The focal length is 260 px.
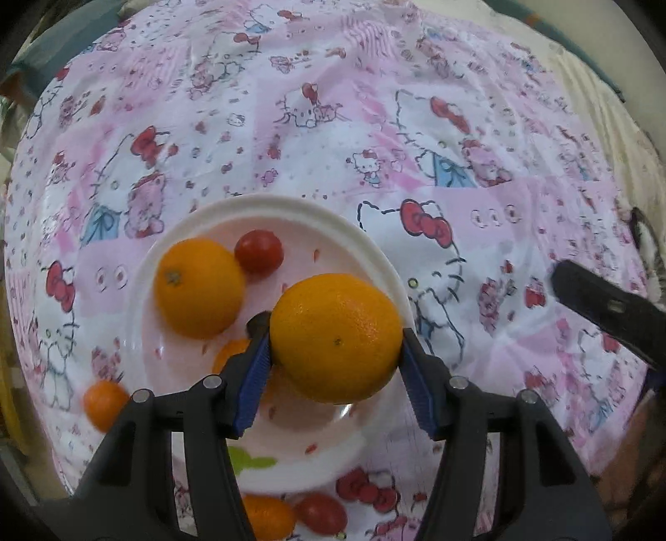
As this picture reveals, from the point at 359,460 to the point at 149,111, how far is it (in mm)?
384

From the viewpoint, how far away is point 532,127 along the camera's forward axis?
25.6cm

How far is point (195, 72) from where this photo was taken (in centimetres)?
22.5

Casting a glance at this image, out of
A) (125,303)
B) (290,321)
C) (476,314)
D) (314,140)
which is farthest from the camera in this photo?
(314,140)

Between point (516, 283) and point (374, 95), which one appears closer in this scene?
point (516, 283)

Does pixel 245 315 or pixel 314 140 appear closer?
pixel 245 315

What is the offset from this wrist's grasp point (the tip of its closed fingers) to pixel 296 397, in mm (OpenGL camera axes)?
(-25, -52, -25)

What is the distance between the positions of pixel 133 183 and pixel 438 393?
0.26 meters

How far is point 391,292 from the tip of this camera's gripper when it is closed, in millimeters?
50

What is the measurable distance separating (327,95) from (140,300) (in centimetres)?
25.4

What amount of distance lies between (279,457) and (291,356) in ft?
0.31

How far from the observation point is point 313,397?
102mm

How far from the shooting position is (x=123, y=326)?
5.15 inches

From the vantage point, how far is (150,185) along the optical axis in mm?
171

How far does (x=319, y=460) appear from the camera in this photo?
0.13 meters

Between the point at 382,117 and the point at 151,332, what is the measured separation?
11.06 inches

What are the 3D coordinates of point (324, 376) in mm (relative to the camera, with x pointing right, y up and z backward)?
(-4, -43, -94)

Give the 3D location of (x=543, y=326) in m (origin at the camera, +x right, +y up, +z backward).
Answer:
(0.206, -0.058, -0.185)

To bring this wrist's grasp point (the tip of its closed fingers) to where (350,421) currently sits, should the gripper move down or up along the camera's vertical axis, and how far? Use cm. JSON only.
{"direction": "down", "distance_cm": 6.4}

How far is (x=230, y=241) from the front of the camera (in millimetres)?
172

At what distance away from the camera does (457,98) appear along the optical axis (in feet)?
0.80

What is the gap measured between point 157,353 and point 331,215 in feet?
0.52

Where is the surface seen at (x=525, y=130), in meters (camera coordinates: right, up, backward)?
(0.238, 0.170, -0.219)

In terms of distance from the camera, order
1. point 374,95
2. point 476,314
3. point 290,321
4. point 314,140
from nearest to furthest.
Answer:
point 290,321 → point 476,314 → point 314,140 → point 374,95

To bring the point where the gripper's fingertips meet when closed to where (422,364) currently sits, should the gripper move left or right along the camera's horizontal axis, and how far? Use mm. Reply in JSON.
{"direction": "right", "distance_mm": 32}

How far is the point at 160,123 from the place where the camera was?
0.627ft

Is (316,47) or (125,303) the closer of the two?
(125,303)
